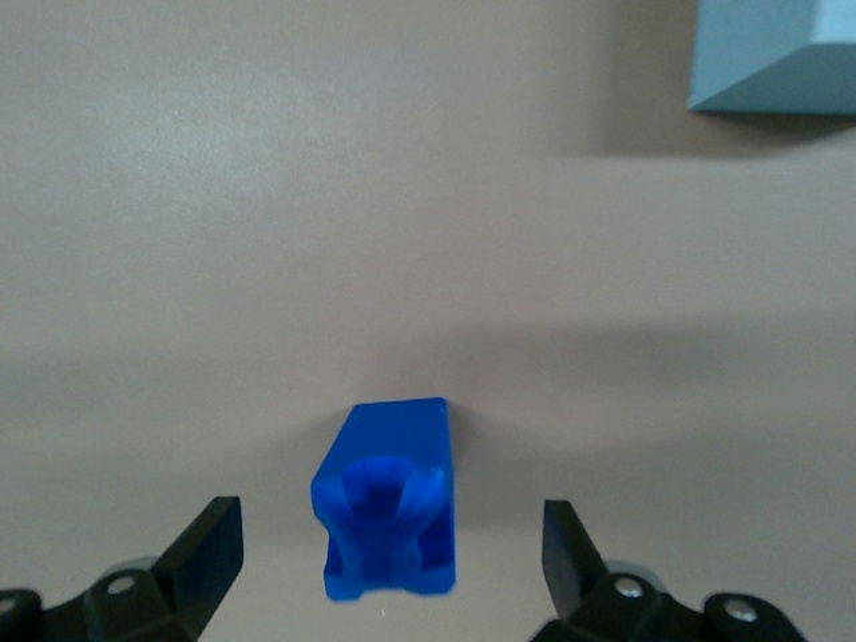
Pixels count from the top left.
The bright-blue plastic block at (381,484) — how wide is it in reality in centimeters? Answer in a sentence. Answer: The bright-blue plastic block at (381,484) measures 4.6cm across.
